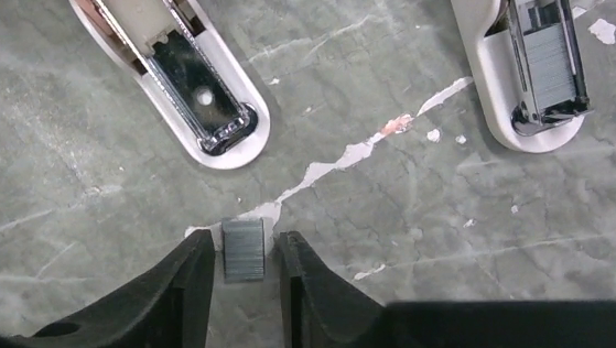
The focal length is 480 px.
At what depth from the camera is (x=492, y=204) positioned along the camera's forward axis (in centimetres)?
15.8

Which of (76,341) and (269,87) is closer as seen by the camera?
(76,341)

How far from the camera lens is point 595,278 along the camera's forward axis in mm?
165

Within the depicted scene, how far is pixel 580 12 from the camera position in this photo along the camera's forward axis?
154 millimetres

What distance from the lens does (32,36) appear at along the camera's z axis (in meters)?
0.139

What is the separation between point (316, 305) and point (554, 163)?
0.110m

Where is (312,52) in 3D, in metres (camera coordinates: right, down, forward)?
(0.001, -0.037, 0.147)

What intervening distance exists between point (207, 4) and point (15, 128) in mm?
71

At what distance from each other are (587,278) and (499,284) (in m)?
0.029

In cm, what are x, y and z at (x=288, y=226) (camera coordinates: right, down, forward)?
(-0.7, 1.7, 15.3)

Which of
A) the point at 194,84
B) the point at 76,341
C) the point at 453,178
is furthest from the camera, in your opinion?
the point at 453,178

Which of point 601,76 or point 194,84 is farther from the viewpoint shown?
point 601,76

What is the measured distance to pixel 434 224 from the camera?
0.516 ft

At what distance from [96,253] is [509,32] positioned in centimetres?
14.1

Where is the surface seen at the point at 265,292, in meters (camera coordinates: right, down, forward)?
(-0.014, 0.039, 0.154)

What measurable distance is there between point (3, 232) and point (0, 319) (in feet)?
0.097

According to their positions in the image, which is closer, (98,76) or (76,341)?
(76,341)

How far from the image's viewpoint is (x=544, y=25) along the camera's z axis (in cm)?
13.6

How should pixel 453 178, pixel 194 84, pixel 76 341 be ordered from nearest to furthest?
pixel 76 341 → pixel 194 84 → pixel 453 178

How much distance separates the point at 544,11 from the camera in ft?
0.443

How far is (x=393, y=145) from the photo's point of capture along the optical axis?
15.3 cm

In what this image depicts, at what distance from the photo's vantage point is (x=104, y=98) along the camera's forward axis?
0.143 metres
